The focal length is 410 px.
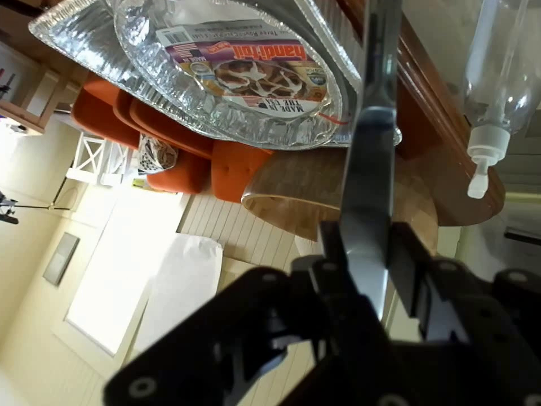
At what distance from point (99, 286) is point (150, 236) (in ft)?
1.920

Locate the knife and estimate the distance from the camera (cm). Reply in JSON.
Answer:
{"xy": [369, 170], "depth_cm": 16.6}

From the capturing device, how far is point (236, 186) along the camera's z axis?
7.579ft

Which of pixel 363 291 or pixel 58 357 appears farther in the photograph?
pixel 58 357

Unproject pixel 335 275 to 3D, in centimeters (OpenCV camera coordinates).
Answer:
(1.9, 2.1, 12.2)

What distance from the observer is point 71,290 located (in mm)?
3309

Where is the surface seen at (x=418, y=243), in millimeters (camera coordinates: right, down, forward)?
(52, 14, 143)

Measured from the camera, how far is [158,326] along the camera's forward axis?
8.138ft

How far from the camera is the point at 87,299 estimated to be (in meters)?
3.127

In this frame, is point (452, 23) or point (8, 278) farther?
point (8, 278)

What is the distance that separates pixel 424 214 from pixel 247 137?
22.7cm

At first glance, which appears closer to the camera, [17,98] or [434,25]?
[434,25]

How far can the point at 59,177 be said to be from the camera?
12.472 ft

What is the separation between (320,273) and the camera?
0.403 feet

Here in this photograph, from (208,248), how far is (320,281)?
234.5cm

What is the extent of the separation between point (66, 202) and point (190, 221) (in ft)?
5.957

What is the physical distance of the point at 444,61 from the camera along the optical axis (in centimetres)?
58.9

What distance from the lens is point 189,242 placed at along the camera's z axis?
2560mm
